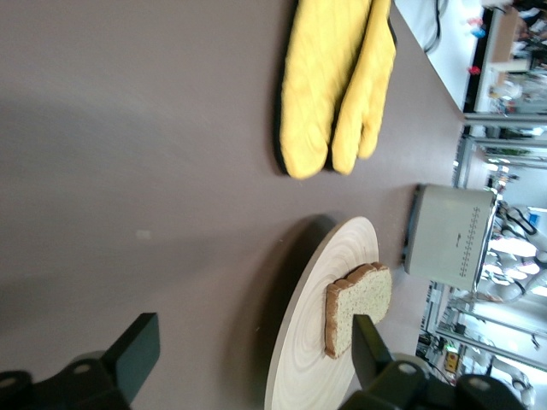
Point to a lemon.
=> I can't find the lemon in this picture.
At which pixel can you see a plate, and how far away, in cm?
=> (312, 342), 44.7 centimeters
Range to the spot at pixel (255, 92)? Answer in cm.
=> Depth: 27.8 centimeters.
